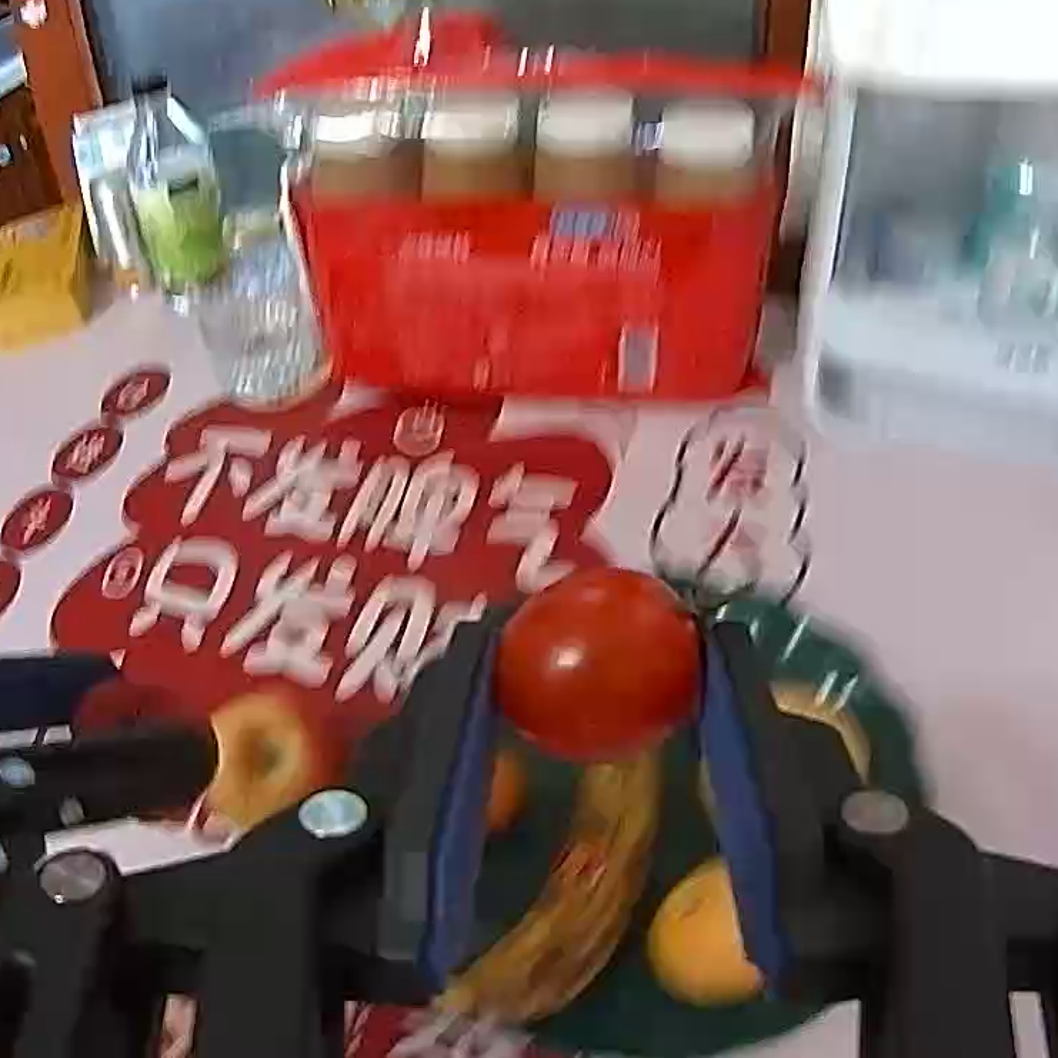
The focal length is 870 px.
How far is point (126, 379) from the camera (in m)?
0.61
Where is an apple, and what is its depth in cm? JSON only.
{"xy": [260, 757], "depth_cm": 32.7}
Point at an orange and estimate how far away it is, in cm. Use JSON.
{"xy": [704, 935], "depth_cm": 27.3}
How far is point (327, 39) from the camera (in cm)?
63.7
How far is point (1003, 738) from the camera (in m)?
0.38
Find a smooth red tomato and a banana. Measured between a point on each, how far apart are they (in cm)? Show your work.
Smooth red tomato: pixel (596, 661), depth ≈ 10.7 cm
Banana: pixel (583, 878), depth ≈ 30.0 cm
Gap across the image ≈ 14.5 cm
Depth gap = 30.0 - 10.7 = 19.3 cm
Total distance = √(gap across the image² + depth gap²) = √(14.5² + 19.3²) = 24.1 cm
